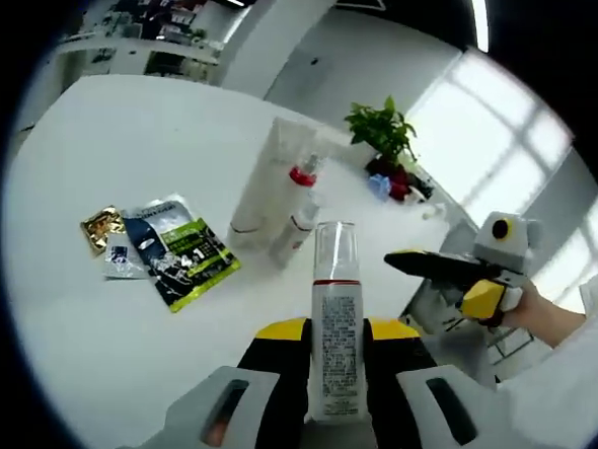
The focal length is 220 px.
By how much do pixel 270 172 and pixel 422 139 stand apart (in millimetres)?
2322

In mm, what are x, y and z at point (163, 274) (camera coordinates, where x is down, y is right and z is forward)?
(56, -161, 211)

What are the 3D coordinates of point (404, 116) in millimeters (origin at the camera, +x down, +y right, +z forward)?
(-1240, 1146, 1979)

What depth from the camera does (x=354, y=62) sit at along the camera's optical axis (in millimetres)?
2197

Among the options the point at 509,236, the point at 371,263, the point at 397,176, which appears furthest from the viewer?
the point at 397,176

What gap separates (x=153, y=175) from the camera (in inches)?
11.88

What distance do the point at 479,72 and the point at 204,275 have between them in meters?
2.94

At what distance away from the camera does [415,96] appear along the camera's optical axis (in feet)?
6.11

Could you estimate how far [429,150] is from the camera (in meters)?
1.89

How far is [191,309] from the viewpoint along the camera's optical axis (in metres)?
0.20

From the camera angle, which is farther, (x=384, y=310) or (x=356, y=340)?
(x=384, y=310)

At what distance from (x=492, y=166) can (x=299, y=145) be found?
92.03 inches

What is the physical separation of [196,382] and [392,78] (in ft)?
9.49

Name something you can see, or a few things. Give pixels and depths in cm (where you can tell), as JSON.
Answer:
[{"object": "short clear-capped bottle", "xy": [291, 236]}, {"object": "red-collared pump bottle", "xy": [302, 193], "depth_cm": 28.0}, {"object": "small white bottle", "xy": [331, 317], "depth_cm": 10.2}, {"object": "tall white tube", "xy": [262, 174], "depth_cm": 23.0}, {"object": "round white table", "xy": [106, 140]}, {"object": "potted plant", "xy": [383, 130], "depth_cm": 89.4}]

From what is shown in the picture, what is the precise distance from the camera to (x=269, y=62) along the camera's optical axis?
2.19 metres

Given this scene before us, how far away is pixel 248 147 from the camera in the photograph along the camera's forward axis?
54.9 cm

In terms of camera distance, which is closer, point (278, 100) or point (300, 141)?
point (300, 141)

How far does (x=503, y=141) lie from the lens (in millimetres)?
1315
